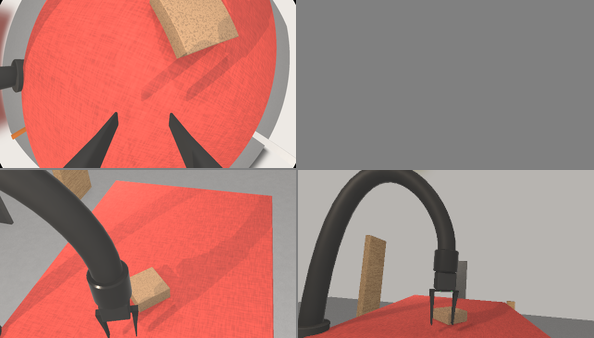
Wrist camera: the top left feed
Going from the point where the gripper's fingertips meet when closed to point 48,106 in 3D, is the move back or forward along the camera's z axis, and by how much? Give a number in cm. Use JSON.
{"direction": "forward", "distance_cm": 2.1}

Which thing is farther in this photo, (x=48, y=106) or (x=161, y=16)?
(x=48, y=106)

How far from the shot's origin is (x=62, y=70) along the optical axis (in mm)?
129

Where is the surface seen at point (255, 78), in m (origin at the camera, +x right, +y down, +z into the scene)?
(0.237, -0.013, 0.142)

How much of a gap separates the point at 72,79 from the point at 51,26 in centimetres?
12.5

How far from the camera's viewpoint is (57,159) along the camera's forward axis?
0.517 ft

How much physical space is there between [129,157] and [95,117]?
9.5 cm

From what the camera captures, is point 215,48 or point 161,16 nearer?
point 161,16

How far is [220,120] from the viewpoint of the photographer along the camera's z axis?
0.149 m

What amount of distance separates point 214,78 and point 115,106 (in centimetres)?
15.3

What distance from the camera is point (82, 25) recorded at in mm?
121

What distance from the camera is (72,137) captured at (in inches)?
5.74

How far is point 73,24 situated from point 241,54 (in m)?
0.299

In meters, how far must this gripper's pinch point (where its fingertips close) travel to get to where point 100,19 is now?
0.149

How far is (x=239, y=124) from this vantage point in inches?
6.07

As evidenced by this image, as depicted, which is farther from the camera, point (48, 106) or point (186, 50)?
point (48, 106)

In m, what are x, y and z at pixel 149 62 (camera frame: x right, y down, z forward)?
(0.002, -0.028, 0.133)

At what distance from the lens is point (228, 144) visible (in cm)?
16.1

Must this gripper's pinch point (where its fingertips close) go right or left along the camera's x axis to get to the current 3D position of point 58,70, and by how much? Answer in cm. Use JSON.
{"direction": "left", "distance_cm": 14.6}

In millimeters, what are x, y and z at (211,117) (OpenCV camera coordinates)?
(107, 57, 147)

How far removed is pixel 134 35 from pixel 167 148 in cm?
18.2

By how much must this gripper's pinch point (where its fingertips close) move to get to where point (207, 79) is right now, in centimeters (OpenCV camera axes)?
(9.4, -4.7, 2.2)

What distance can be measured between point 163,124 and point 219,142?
0.455ft

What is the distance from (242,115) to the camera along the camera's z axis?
0.152 m

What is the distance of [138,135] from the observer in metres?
0.147
